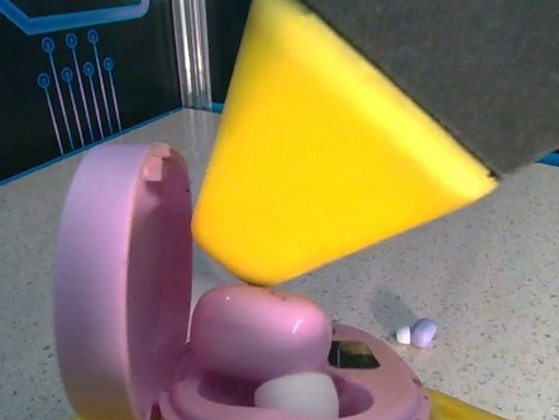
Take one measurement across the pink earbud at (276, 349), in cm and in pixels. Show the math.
Actual span ≈ 1.9 cm
Opposite edges: (191, 334), (327, 359)
Apparent span = sqrt((327 - 191)^2 + (359 - 334)^2) = 138 px
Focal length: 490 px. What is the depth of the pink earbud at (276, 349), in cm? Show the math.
Depth = focal length * actual span / apparent span = 490 * 1.9 / 138 = 6.7 cm
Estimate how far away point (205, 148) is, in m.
0.65
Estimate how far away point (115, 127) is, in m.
0.73
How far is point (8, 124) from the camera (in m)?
0.57
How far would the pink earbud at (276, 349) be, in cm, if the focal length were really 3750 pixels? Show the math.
Depth = focal length * actual span / apparent span = 3750 * 1.9 / 138 = 51.6 cm
